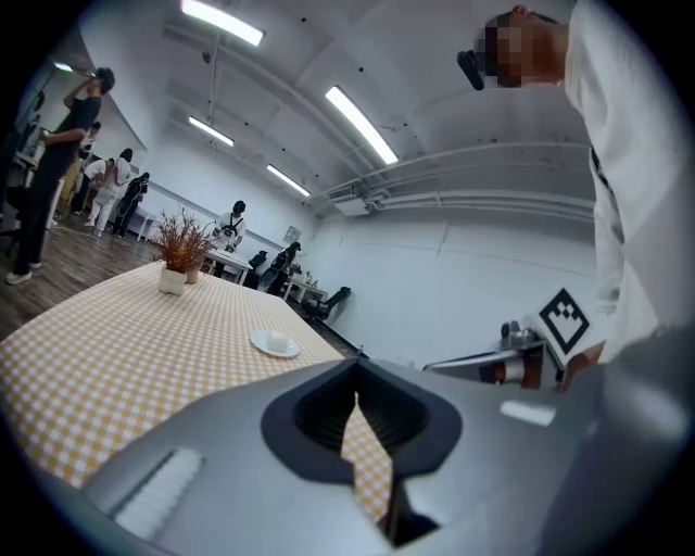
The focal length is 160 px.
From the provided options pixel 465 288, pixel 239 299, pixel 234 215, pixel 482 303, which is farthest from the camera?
pixel 234 215

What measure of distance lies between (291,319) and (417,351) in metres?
2.041

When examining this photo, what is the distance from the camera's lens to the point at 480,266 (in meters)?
1.950

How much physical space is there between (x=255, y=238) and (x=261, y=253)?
0.497 metres

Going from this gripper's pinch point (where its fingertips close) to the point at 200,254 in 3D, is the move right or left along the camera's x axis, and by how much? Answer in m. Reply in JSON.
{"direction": "left", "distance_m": 0.534}

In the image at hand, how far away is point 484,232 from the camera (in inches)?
79.53

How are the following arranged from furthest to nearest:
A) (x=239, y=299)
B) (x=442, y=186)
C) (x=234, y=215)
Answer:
(x=442, y=186), (x=234, y=215), (x=239, y=299)

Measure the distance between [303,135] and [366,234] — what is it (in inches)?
101.39

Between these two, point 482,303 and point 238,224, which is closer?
point 482,303

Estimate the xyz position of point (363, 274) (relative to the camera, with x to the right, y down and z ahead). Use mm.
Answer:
(255, -97, 3403)

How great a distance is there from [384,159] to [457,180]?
5.106 feet

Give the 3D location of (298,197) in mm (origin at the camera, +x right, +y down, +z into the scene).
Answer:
(-1707, -2640, 4820)

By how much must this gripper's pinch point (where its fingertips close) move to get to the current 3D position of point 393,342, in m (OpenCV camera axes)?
(0.664, 0.958, 2.339)

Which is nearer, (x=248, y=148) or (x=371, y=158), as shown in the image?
(x=371, y=158)

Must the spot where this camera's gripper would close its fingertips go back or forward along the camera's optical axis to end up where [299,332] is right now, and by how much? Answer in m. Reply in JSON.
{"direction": "forward", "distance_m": 0.547}

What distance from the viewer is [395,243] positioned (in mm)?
3104

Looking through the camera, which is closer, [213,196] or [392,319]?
[392,319]

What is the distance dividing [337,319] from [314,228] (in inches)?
142.55

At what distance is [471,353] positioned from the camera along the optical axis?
5.526 feet

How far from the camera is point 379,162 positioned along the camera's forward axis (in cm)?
275.8

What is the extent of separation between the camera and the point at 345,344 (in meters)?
3.004

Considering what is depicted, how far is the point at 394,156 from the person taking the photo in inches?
71.43

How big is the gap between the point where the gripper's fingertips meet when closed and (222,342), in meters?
0.417

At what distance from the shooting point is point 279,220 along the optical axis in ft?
15.702

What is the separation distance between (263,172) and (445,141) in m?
4.591

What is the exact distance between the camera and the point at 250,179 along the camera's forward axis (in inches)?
153.46

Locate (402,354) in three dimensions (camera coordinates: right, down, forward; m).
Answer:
(0.773, 1.146, 2.284)
